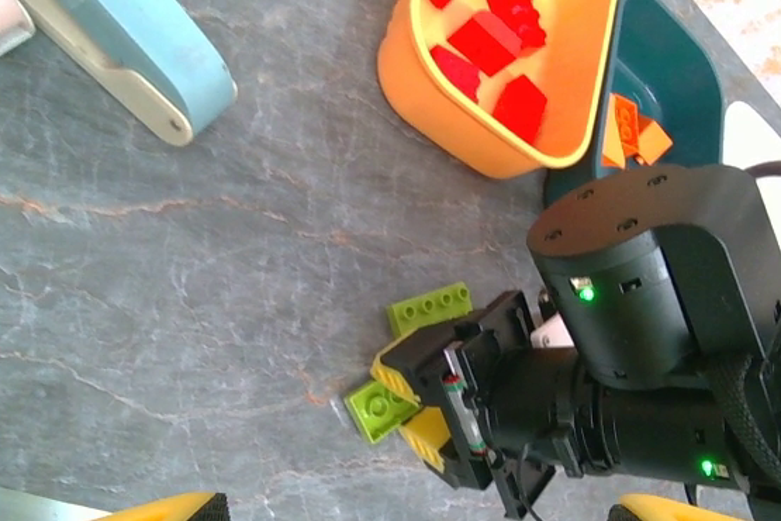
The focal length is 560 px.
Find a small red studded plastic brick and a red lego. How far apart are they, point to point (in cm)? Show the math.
Small red studded plastic brick: at (463, 73), depth ~ 38.3 cm
Red lego: at (491, 45), depth ~ 41.2 cm
Difference across the image ~ 4.2 cm
Depth difference = 41.2 - 38.3 = 2.9 cm
Total distance = sqrt(difference across the image**2 + depth difference**2) = sqrt(4.2**2 + 2.9**2) = 5.1 cm
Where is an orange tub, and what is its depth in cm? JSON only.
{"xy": [576, 3], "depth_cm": 47.5}
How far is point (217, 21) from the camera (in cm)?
32.4
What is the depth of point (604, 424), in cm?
22.1
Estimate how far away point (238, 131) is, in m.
0.322
